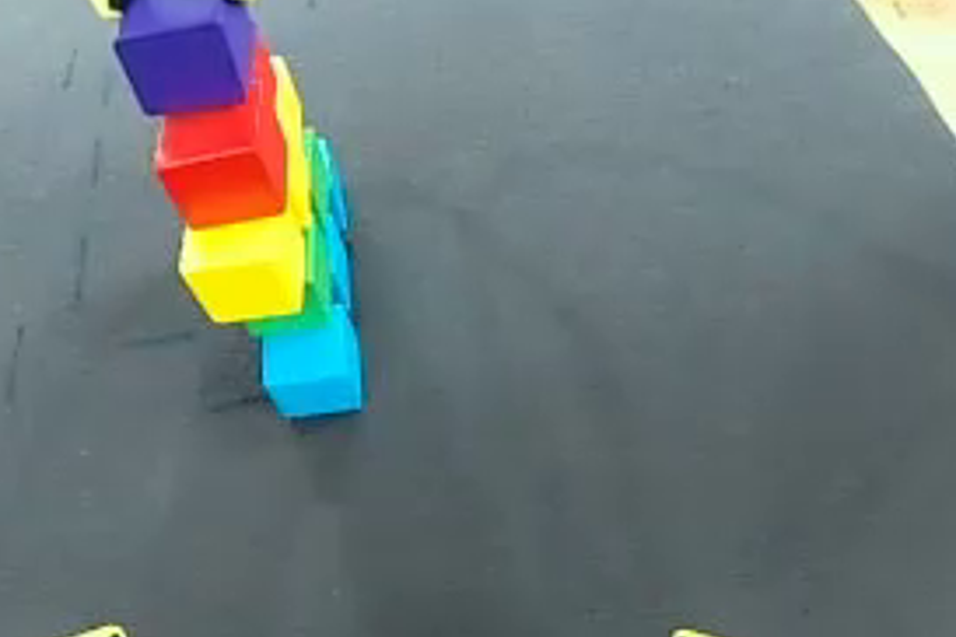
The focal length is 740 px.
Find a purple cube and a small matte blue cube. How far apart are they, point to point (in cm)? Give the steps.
Purple cube: at (187, 40), depth ≈ 17.0 cm
Small matte blue cube: at (309, 372), depth ≈ 25.6 cm
Gap across the image ≈ 8.8 cm
Depth gap = 25.6 - 17.0 = 8.6 cm
Distance = √(gap across the image² + depth gap²) = √(8.8² + 8.6²) = 12.3 cm
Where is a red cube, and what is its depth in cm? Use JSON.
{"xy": [225, 166], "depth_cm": 19.2}
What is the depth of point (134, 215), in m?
0.344
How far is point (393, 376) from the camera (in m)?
0.284
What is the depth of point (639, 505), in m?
0.246
